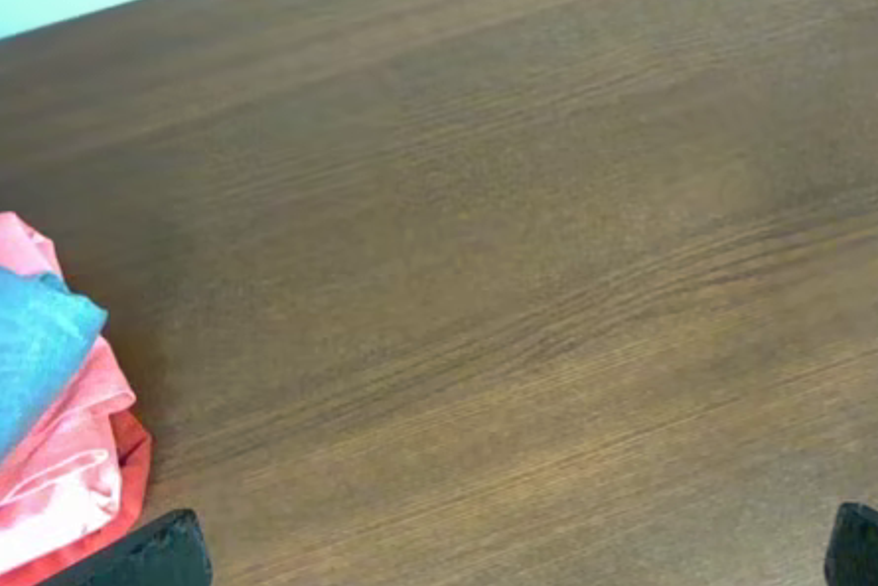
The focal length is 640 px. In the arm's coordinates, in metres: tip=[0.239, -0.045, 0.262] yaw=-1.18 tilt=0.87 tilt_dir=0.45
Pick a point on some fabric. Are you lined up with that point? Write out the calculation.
Fabric: pixel (50, 498)
Where the gripper would land if lowered straight down: (551, 581)
Offset right in the image ≈ -0.261 m
Offset up in the image ≈ 0.035 m
Image right, in the arm's axes = (cos(yaw), sin(yaw)) = (cos(-1.18), sin(-1.18)) = (0.381, -0.925)
Image up, in the arm's axes = (-sin(yaw), cos(yaw)) = (0.925, 0.381)
Move = offset right × image right + offset up × image up = -0.261 × (0.381, -0.925) + 0.035 × (0.925, 0.381) = (-0.067, 0.255) m
Goal = tip + move = (0.239, -0.045) + (-0.067, 0.255) = (0.172, 0.210) m
Length of the move = √((-0.067)² + 0.255²) = 0.264 m
Lined up (within 0.02 m)? 0.264 ≥ 0.02, so no
